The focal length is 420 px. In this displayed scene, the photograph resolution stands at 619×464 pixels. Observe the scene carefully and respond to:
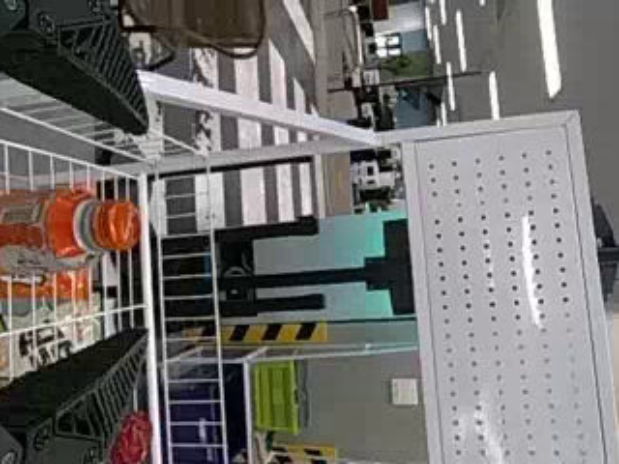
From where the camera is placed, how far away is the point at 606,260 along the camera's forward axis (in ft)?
3.988

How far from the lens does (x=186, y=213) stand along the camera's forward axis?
2107mm

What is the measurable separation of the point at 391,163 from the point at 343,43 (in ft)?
9.365

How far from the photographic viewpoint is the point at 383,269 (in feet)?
4.465

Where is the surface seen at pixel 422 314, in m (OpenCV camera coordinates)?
(0.128, 0.093, 0.472)

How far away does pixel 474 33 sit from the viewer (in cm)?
617.1

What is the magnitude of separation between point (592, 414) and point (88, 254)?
51.0cm

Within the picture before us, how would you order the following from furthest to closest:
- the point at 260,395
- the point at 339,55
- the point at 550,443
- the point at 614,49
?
the point at 339,55, the point at 614,49, the point at 260,395, the point at 550,443

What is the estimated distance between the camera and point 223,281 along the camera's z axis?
152.6 cm

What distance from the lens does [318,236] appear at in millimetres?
2257

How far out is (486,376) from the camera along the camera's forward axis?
0.455 m

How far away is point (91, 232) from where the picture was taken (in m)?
0.306

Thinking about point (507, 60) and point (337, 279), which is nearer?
point (337, 279)

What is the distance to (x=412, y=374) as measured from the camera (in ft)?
6.650

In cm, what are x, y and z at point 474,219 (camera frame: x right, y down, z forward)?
(18.5, -1.4, 46.6)

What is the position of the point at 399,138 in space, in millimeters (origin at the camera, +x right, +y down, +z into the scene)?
(104, -108, 482)

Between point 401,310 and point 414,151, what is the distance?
3.601 feet

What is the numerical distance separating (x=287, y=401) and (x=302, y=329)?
0.379 meters

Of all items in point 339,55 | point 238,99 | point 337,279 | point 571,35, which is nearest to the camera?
point 238,99

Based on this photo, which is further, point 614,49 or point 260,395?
point 614,49

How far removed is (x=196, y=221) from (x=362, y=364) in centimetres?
109.9

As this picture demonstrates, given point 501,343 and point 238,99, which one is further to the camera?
point 501,343

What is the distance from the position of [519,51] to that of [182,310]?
474.5 centimetres
